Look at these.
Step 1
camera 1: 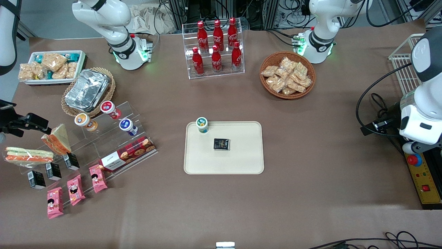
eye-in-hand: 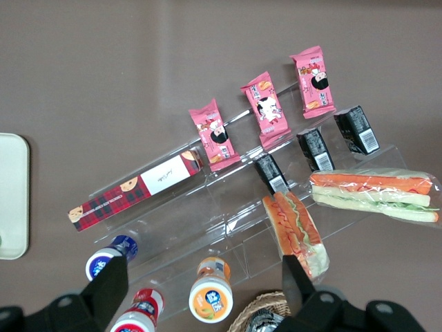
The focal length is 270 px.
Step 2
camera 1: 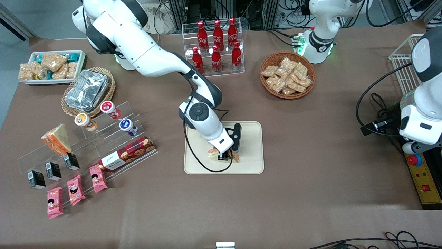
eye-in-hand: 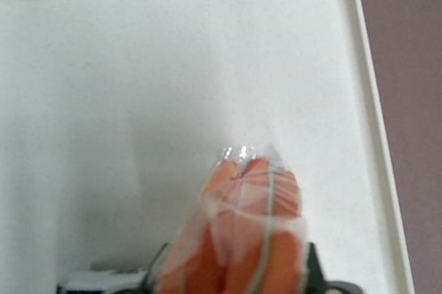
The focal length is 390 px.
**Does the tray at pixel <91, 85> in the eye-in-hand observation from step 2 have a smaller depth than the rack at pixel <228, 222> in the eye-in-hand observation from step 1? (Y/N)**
Y

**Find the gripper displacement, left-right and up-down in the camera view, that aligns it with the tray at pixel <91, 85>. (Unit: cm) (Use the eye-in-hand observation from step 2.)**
left by 8.5 cm, then up by 6.8 cm

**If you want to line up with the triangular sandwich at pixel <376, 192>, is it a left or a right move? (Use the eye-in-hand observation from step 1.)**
right

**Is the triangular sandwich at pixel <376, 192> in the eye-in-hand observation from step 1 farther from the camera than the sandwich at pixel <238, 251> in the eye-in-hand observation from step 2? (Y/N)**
Y

